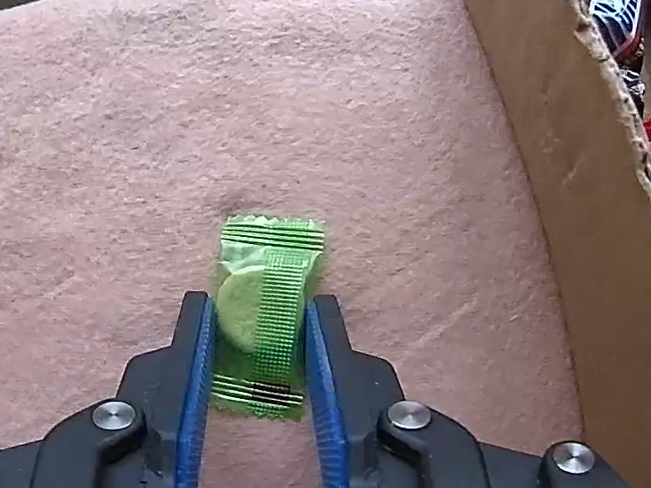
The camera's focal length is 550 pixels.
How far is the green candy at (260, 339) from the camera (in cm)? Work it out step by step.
Physical size ~ 4.9 cm
Opposite edges: (252, 416), (275, 216)
Apparent size = sqrt((275 - 252)**2 + (416 - 216)**2) = 201 px
Depth = focal length * physical size / apparent size = 550 * 4.9 / 201 = 13.4 cm
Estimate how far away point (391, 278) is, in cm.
12.9
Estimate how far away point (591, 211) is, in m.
0.093
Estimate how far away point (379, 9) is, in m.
0.157
